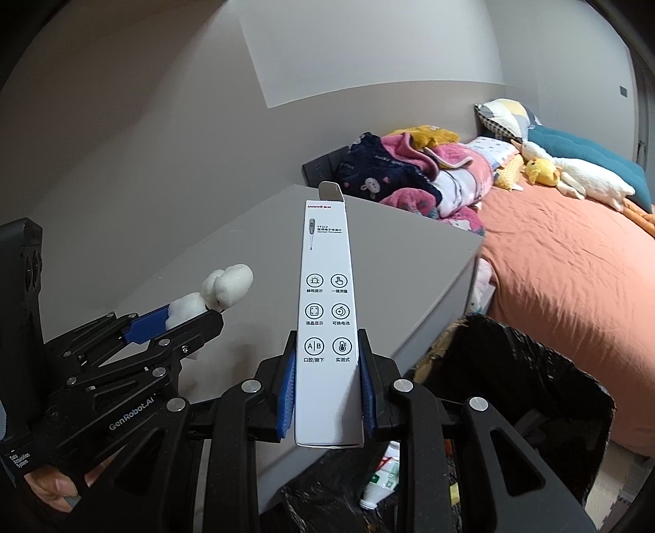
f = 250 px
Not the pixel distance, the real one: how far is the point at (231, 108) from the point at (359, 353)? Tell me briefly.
Around 574 millimetres.

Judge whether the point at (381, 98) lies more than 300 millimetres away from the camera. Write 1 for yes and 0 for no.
1

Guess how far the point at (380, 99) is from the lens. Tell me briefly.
685 millimetres from the camera.

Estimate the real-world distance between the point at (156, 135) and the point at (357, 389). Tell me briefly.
About 558 millimetres apart.

